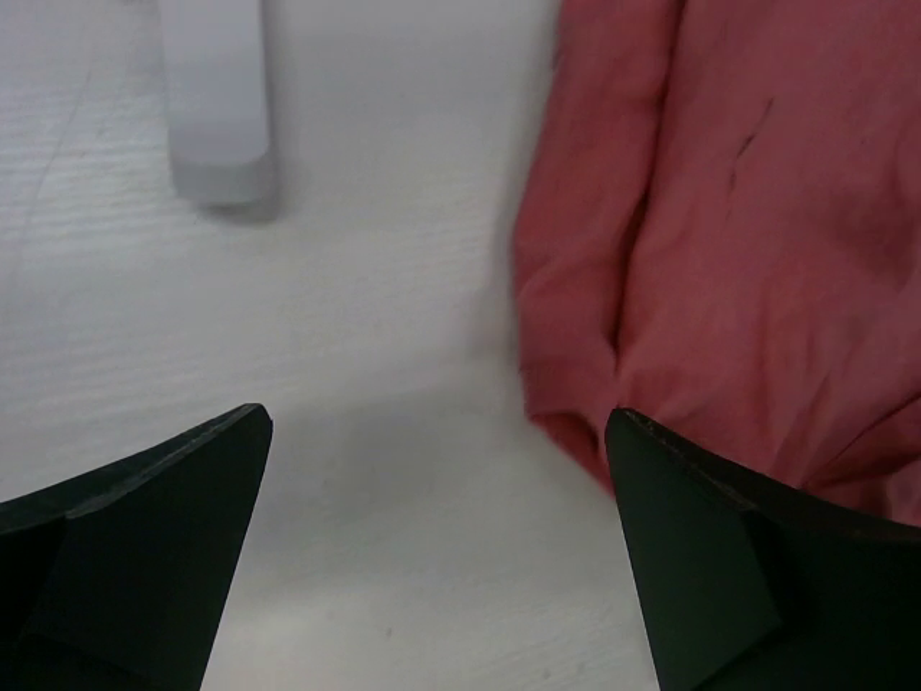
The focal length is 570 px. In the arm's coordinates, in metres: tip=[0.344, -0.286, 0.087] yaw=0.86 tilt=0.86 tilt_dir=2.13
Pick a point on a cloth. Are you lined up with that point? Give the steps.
Cloth: pixel (717, 252)
Spot straight below the gripper: (383, 386)
Gap right in the picture ≈ 0.137 m
Gap up in the picture ≈ 0.052 m
Picture right, in the arm's axes = (cos(yaw), sin(yaw)) = (cos(0.86), sin(0.86)) = (0.652, 0.758)
Picture up, in the arm's axes = (-sin(yaw), cos(yaw)) = (-0.758, 0.652)
Move = gap right × picture right + gap up × picture up = 0.137 × (0.652, 0.758) + 0.052 × (-0.758, 0.652) = (0.050, 0.138) m
Target = tip + move = (0.344, -0.286) + (0.050, 0.138) = (0.394, -0.148) m
Distance to move = √(0.050² + 0.138²) = 0.147 m
Lined up (within 0.02 m)? 0.147 ≥ 0.02, so no
